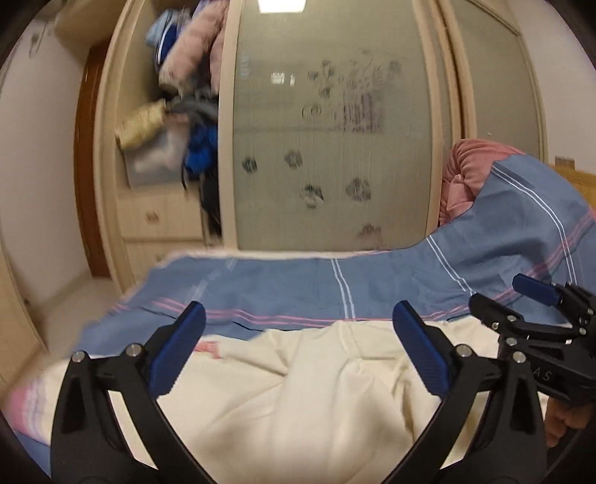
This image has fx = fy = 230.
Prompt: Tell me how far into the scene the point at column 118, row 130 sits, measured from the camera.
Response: 665 millimeters

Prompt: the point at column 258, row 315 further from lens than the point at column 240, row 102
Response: no

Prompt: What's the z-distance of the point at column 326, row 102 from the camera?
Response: 652 millimeters

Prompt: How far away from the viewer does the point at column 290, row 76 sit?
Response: 616 millimeters

